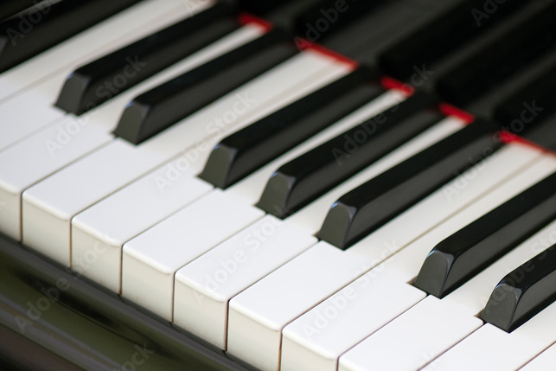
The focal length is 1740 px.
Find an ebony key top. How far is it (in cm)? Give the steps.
Location: (288, 127)
Endpoints: (200, 177), (376, 77)
Span in pixels = √((376 − 200)² + (177 − 77)²) = 202 px
True span ≈ 8.1 cm
Depth = focal length × true span ÷ span in pixels = 1740 × 8.1 ÷ 202 = 69.8 cm
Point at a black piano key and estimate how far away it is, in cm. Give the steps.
Location: (346, 156)
Endpoints: (258, 206), (436, 100)
Span in pixels = √((436 − 258)² + (206 − 100)²) = 207 px
True span ≈ 8.1 cm
Depth = focal length × true span ÷ span in pixels = 1740 × 8.1 ÷ 207 = 68.1 cm
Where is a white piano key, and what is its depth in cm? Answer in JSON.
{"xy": [403, 271], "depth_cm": 64.0}
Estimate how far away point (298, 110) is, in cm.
70.3
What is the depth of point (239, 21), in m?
0.761
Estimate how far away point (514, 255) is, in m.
0.651
